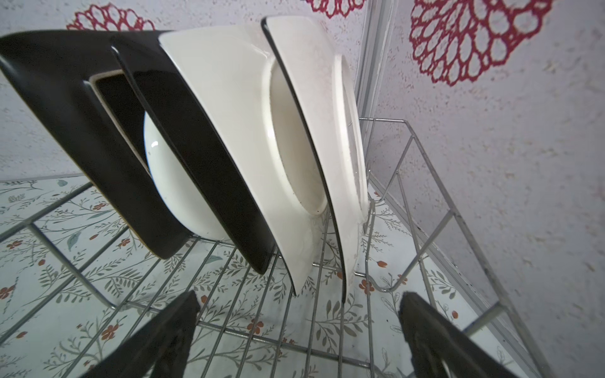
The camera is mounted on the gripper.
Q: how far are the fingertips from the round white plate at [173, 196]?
0.153 m

